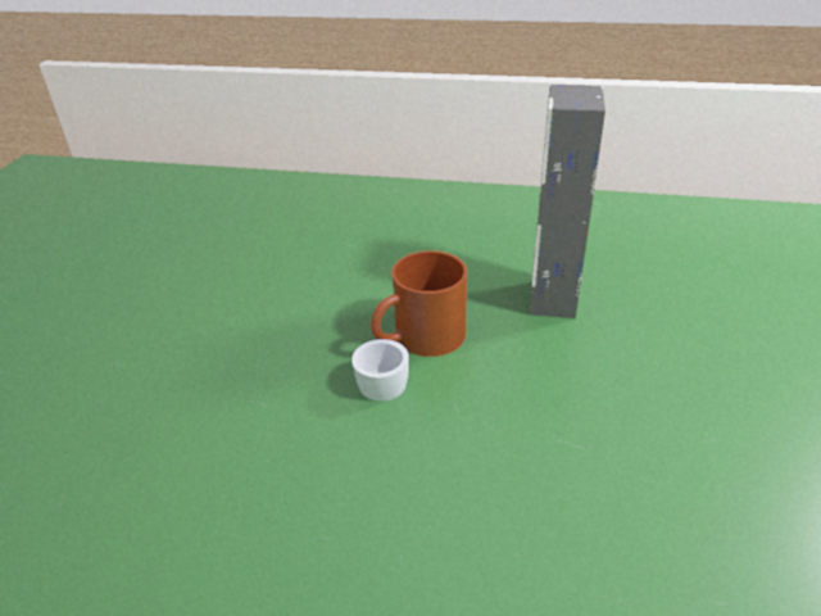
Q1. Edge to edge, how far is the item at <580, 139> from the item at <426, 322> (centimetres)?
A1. 7.8

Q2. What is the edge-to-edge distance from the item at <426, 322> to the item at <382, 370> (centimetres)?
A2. 0.5

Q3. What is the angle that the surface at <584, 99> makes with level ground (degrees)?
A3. 0

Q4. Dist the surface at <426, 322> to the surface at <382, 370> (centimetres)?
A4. 6.8

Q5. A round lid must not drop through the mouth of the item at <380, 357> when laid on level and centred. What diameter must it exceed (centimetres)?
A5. 4.6

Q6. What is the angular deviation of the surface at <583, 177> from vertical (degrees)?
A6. 0

